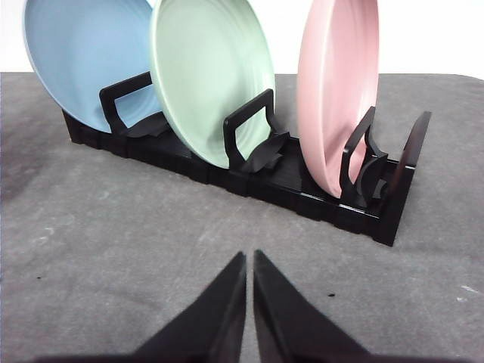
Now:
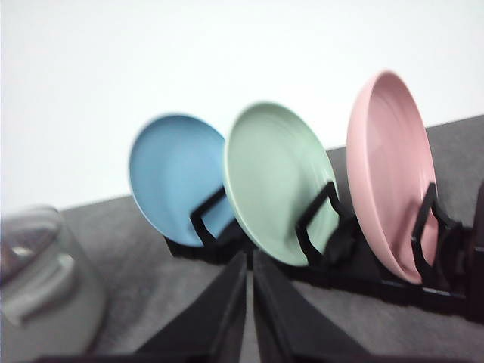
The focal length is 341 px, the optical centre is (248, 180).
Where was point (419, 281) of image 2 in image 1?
[339, 196]
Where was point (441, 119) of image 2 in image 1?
[385, 68]
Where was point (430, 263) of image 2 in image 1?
[352, 183]
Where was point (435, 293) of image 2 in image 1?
[351, 210]
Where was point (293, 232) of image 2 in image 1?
[220, 134]
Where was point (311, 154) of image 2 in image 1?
[255, 57]
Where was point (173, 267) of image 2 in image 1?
[70, 152]
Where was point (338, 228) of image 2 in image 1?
[267, 139]
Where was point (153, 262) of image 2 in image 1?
[46, 143]
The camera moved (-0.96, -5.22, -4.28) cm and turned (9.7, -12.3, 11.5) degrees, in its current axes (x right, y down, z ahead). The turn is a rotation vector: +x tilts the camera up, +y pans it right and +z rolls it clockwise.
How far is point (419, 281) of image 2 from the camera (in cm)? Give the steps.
Same point in image 1: (339, 196)
Lens distortion: small
Corrected for the turn = (339, 196) rotated by (-9.7, 12.3, -11.5) degrees = (434, 230)
Shift in y = 230 − 281 = -51 px
Pixels from centre = 230 − 180 = 50 px
Depth = (focal length × move down − pixels from centre × move ahead) / shift = (341 × (-5.22) − 50 × (-4.28)) / (-51) = (-1780.02 − (-214)) / (-51) = -1566.02 / (-51) = 30.7 cm
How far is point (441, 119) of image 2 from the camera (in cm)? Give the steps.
Same point in image 1: (385, 68)
Lens distortion: small
Corrected for the turn = (385, 68) rotated by (-9.7, 12.3, -11.5) degrees = (447, 87)
Shift in y = 87 − 119 = -32 px
Pixels from centre = 87 − 180 = -93 px
Depth = (focal length × move down − pixels from centre × move ahead) / shift = (341 × (-5.22) − (-93) × (-4.28)) / (-32) = (-1780.02 − 398.04) / (-32) = -2178.06 / (-32) = 68.1 cm
